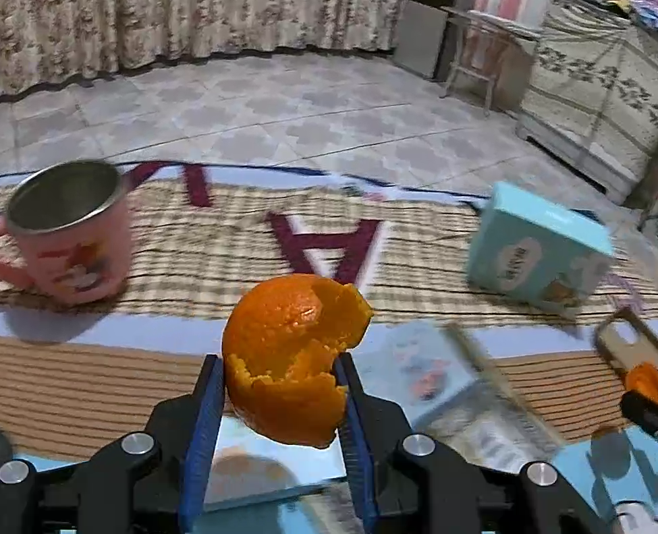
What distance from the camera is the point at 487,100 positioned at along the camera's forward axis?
7.368ft

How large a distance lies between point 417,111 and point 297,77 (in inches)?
26.09

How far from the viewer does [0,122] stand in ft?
4.382

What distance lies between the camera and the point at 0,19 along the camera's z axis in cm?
119.0

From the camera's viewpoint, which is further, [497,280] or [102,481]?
[497,280]

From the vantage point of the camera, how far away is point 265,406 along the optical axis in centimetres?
9.9

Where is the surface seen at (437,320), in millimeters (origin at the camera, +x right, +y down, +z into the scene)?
(74, 36, 273)

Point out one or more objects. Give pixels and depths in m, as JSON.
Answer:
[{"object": "pink mug", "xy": [68, 247], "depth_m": 0.184}, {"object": "torn orange peel", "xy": [292, 355], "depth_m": 0.108}]

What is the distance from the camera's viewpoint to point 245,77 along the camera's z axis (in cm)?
197.3

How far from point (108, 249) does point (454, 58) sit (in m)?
2.685

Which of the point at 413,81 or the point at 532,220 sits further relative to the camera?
the point at 413,81

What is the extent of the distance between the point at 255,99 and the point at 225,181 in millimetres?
1582

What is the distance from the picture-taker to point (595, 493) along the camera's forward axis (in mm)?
191

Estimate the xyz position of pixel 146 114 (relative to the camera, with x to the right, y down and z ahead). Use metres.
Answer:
(-0.726, -0.624, 1.500)

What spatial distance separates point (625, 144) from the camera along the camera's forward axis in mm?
1579

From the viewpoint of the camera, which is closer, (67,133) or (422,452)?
(422,452)

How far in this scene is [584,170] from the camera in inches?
71.40

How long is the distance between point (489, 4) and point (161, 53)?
2105 millimetres
